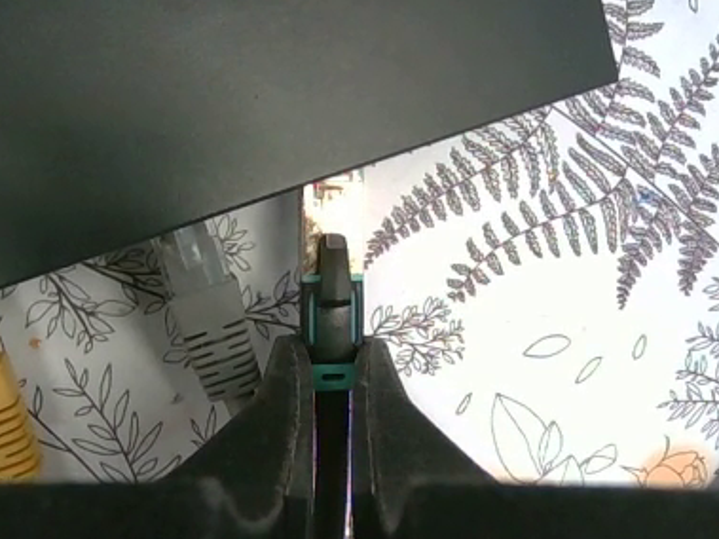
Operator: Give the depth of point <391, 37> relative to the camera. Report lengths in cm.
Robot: about 12.8 cm
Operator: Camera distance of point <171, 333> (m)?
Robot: about 0.151 m
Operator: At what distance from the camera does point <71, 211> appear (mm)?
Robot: about 116 mm
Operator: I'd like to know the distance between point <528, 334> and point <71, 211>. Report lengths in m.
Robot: about 0.107 m
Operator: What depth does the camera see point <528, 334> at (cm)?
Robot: about 17.7 cm
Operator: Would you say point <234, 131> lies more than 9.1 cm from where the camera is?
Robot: yes
